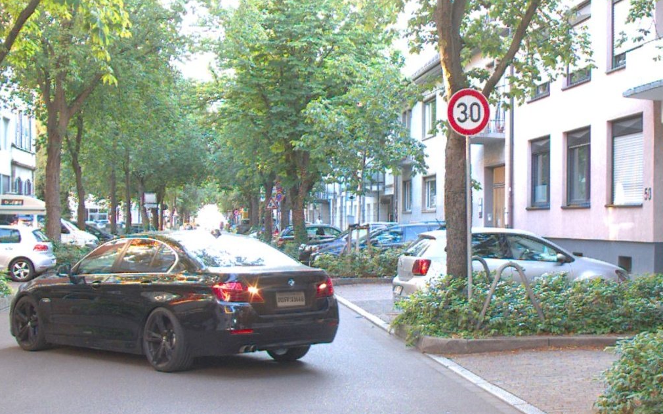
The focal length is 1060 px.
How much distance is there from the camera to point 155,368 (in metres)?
11.3

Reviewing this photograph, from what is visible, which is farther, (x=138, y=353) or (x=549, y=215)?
(x=549, y=215)

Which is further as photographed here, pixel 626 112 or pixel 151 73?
pixel 151 73

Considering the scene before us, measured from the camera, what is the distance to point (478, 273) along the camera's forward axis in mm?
15468

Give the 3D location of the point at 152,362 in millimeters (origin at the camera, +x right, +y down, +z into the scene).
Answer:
(-1901, 1578, 11287)

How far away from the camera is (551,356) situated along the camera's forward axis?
41.0ft

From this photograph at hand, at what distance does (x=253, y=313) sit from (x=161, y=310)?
1124 mm

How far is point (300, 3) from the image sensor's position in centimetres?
3813

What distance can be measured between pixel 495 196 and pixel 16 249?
16093 millimetres

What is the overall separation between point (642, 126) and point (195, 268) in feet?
47.8

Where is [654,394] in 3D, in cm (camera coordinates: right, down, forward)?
(207, 115, 675)

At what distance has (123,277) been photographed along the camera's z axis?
38.7ft

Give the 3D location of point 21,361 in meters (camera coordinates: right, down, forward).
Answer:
(-3.56, 1.70, 12.27)

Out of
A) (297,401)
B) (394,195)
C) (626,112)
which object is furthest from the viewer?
(394,195)

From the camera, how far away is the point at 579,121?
88.5ft

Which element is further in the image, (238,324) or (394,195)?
(394,195)

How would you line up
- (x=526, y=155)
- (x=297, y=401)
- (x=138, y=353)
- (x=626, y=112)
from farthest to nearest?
1. (x=526, y=155)
2. (x=626, y=112)
3. (x=138, y=353)
4. (x=297, y=401)

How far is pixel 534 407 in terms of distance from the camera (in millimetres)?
9070

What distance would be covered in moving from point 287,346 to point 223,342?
2.60 ft

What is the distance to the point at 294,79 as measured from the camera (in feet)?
129

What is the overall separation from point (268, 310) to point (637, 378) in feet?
14.6

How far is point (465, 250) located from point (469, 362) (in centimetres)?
256

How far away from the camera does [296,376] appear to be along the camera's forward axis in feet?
35.5
